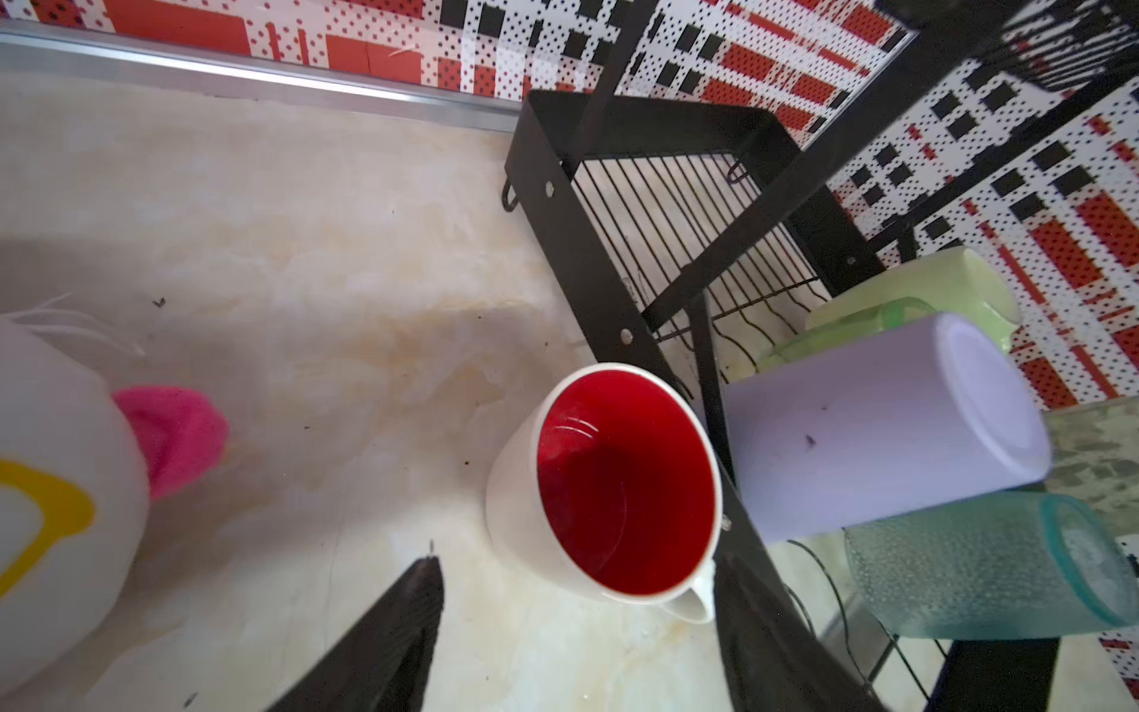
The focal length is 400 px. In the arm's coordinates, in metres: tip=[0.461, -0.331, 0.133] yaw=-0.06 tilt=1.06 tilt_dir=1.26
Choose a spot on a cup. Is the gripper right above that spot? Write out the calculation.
Cup: at (603, 488)
Where the gripper would land: (476, 592)
Offset right in the picture ≈ 0.061 m
Offset up in the picture ≈ 0.048 m
Picture right, in the arm's axes = (cos(yaw), sin(yaw)) = (cos(-0.06), sin(-0.06)) = (0.998, -0.060)
Picture up, in the arm's axes = (-sin(yaw), cos(yaw)) = (0.060, 0.998)
Move = offset right * picture right + offset up * picture up = 0.061 * (0.998, -0.060) + 0.048 * (0.060, 0.998) = (0.064, 0.044) m
New position = tip + move = (0.461, -0.331) + (0.064, 0.044) = (0.525, -0.287) m
Length of the move = sqrt(0.064^2 + 0.044^2) = 0.078 m
Lined up (within 0.02 m)? 0.078 >= 0.02, so no
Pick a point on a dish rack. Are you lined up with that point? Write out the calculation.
Dish rack: at (721, 235)
Where the gripper would land: (476, 592)
Offset right in the picture ≈ 0.056 m
Offset up in the picture ≈ 0.113 m
Picture right, in the arm's axes = (cos(yaw), sin(yaw)) = (cos(-0.06), sin(-0.06)) = (0.998, -0.060)
Picture up, in the arm's axes = (-sin(yaw), cos(yaw)) = (0.060, 0.998)
Move = offset right * picture right + offset up * picture up = 0.056 * (0.998, -0.060) + 0.113 * (0.060, 0.998) = (0.063, 0.109) m
New position = tip + move = (0.461, -0.331) + (0.063, 0.109) = (0.524, -0.222) m
Length of the move = sqrt(0.063^2 + 0.109^2) = 0.126 m
Lined up (within 0.02 m)? 0.126 >= 0.02, so no
